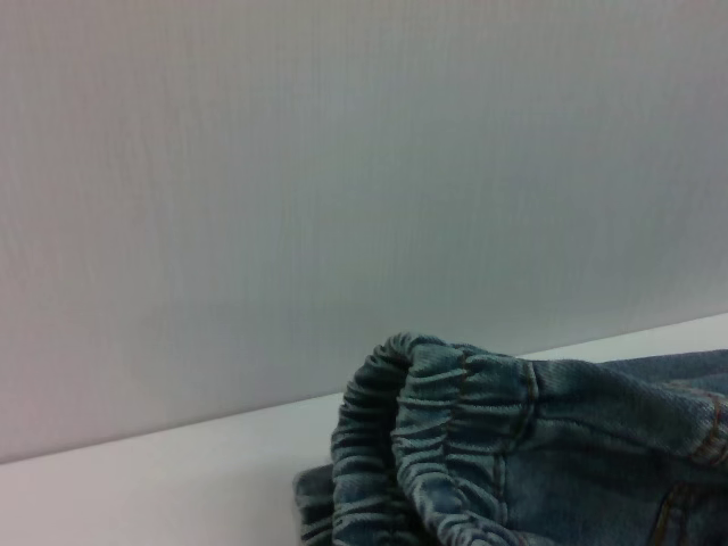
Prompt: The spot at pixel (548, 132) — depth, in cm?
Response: Depth: 27.3 cm.

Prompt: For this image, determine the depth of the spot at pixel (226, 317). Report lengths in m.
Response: Depth: 0.276 m.

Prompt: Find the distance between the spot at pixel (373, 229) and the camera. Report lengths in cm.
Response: The spot at pixel (373, 229) sits about 27.3 cm away.

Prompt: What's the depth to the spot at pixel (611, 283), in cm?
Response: 34.3 cm.

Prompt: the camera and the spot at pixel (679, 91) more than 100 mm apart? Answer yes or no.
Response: yes

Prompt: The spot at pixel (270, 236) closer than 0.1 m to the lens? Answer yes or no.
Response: no

